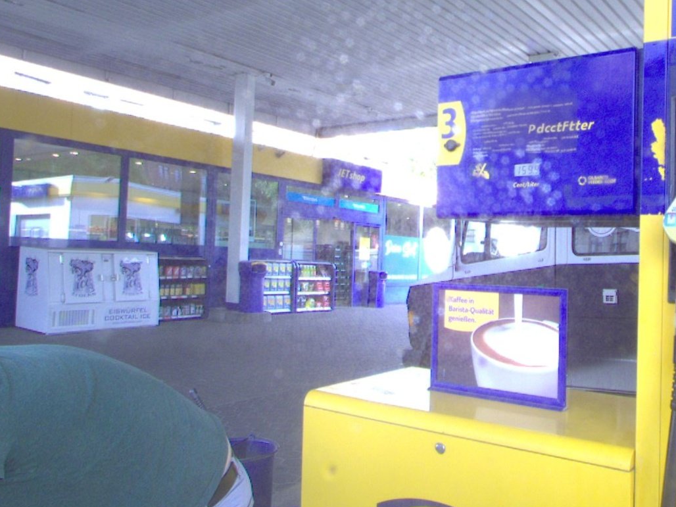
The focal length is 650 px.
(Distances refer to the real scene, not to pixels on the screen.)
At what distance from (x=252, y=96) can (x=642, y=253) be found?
477 inches

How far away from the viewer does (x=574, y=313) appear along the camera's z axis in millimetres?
5282

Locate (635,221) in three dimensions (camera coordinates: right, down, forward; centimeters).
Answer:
(62, -6, 127)

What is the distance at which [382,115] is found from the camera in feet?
51.7

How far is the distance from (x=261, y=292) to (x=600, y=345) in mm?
8234

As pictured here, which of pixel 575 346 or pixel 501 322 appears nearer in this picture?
pixel 575 346

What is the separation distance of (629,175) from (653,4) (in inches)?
11.7

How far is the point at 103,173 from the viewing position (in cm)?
1546

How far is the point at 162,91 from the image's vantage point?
46.5ft

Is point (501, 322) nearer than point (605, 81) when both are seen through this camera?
No

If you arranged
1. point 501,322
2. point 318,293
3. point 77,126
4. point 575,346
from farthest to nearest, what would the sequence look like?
point 318,293 > point 77,126 > point 501,322 > point 575,346

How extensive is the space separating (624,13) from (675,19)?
0.09 meters

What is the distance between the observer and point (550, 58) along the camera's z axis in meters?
1.30

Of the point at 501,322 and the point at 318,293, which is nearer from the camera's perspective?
the point at 501,322

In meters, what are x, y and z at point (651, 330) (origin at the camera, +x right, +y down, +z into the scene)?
(2.48, 0.59, 4.84)

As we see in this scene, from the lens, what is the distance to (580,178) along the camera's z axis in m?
1.43

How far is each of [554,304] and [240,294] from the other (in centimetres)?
818

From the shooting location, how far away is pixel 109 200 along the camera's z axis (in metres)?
16.8

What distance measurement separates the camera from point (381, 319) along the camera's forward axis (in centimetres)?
1417

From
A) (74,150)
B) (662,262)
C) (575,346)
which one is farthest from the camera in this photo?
(74,150)

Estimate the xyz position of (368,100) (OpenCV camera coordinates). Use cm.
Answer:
(70, -325, 1420)

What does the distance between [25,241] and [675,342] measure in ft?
31.3

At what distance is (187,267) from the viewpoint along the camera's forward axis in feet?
40.4
